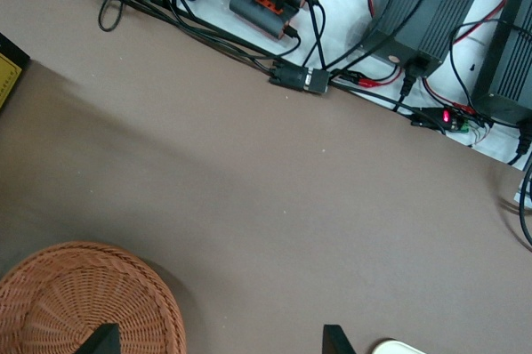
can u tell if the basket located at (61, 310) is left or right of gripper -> left
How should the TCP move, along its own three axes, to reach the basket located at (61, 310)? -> left 0.264 m, down 0.140 m, forward 0.327 m
